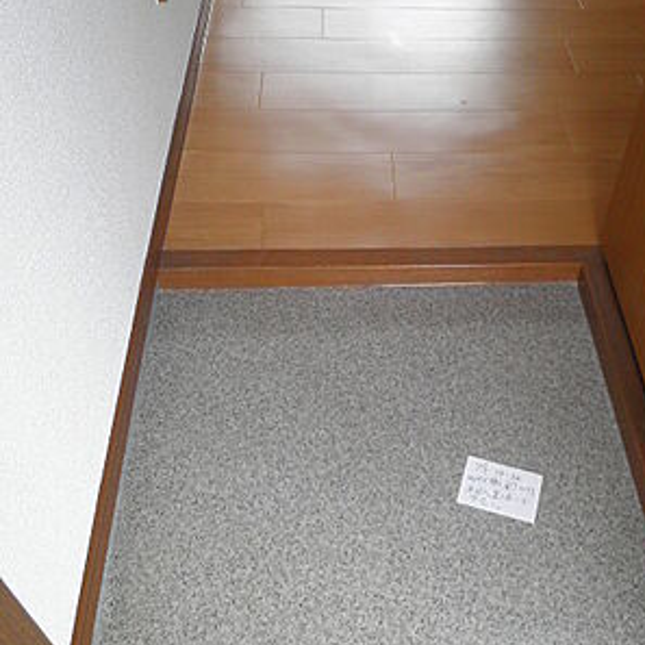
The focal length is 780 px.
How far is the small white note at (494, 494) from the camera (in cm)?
123.1
